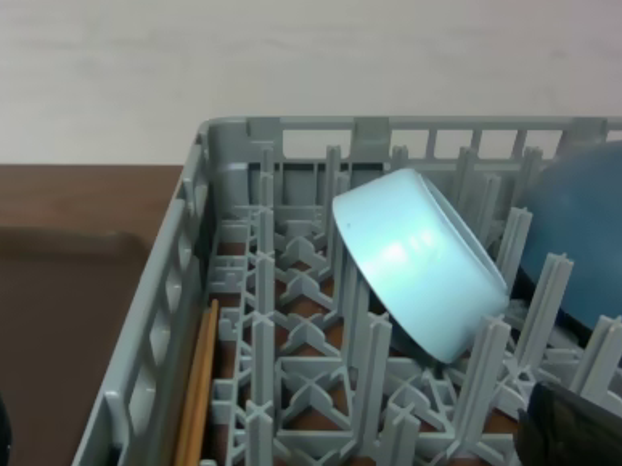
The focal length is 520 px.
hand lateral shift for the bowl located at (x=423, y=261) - right by 0.085 m
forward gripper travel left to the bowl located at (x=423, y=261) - 0.166 m
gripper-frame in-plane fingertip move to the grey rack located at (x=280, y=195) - right by 0.020 m, down by 0.087 m
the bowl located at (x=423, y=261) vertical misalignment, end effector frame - down by 0.049 m
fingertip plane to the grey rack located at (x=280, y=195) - 0.372 m
